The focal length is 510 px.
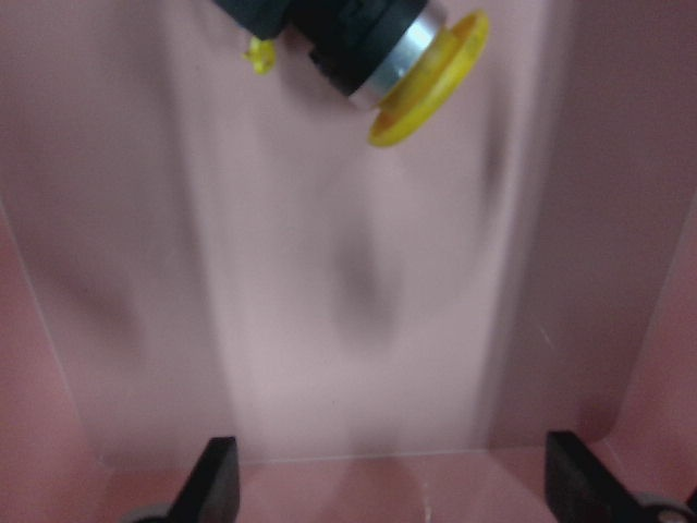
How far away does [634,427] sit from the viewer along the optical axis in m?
0.20

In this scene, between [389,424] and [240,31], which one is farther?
[389,424]

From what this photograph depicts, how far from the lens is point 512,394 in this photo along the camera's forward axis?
0.20 meters

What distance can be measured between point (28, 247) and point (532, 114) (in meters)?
0.16

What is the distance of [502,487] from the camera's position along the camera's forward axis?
8.09 inches

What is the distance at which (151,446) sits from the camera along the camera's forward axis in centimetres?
20.2

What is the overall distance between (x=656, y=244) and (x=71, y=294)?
195mm

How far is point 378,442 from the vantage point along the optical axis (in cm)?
20.8

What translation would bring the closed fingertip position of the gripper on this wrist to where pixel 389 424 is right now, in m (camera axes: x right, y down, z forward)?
(0.004, 0.007, 0.042)

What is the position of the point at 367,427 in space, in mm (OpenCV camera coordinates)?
(7, 66, 203)

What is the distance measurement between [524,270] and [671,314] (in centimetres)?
5.7

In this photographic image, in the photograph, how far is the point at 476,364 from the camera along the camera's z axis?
0.19m

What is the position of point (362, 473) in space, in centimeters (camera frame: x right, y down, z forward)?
(0.5, 8.7, 20.9)

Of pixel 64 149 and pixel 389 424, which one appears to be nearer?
pixel 64 149

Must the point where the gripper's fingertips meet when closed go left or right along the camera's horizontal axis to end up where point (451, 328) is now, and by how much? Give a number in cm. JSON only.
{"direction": "right", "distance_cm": 2.4}

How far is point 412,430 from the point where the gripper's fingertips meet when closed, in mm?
48

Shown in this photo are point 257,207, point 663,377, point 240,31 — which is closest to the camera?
point 240,31

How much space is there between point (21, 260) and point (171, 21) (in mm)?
90

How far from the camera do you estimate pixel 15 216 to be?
15.2 centimetres

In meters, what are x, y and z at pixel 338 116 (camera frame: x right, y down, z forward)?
(-0.003, -0.041, 0.142)

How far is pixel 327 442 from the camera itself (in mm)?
207

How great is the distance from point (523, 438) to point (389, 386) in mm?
66

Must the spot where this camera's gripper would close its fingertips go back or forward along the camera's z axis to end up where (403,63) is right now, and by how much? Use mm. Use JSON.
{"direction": "back", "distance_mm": 53}

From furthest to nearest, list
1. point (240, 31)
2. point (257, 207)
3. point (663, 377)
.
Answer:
point (663, 377) → point (257, 207) → point (240, 31)

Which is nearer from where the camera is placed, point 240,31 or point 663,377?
point 240,31

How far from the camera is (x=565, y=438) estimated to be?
13.7 centimetres
